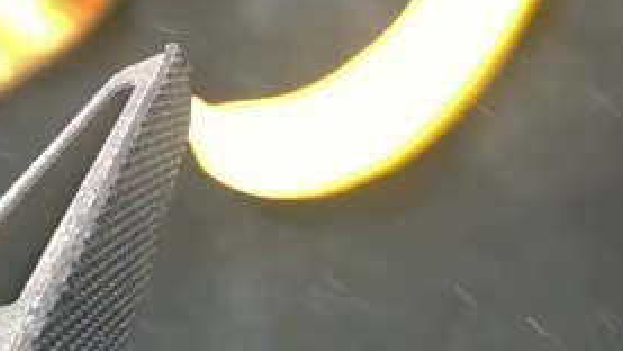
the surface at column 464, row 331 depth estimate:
10in
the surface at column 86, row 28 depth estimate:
14in
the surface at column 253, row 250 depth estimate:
12in
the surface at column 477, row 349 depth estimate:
10in
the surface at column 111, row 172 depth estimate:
4in
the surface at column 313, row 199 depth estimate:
12in
